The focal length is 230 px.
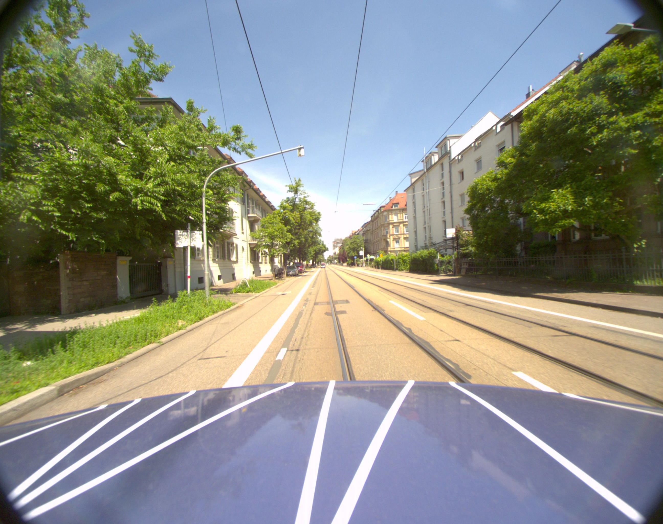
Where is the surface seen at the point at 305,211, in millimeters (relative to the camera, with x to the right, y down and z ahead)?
(-3262, -6294, 27593)

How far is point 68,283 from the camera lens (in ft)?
26.2

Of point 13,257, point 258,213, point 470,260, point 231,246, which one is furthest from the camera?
point 258,213

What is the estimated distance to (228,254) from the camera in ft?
69.6

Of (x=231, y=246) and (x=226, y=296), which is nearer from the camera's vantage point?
(x=226, y=296)

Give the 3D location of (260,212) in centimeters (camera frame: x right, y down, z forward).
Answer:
(-938, -678, 3014)

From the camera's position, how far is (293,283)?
20.6m

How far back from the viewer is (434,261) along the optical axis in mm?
23324

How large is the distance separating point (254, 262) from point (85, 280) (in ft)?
70.5

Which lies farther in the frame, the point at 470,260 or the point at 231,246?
the point at 231,246

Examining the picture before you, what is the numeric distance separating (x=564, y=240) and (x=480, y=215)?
5.81 m

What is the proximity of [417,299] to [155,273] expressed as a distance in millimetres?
14232

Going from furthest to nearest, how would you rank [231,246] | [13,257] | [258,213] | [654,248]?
[258,213]
[231,246]
[654,248]
[13,257]

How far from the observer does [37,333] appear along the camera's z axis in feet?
20.6

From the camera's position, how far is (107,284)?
937 centimetres

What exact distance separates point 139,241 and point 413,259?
26471 mm

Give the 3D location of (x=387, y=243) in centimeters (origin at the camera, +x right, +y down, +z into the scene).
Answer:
(1568, -592, 6671)

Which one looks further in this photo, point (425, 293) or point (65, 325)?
point (425, 293)

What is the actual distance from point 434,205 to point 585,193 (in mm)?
28092

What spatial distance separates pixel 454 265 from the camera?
20.1m

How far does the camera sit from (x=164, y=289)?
42.5ft

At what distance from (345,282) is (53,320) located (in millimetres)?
14783

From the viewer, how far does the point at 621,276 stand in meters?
9.17
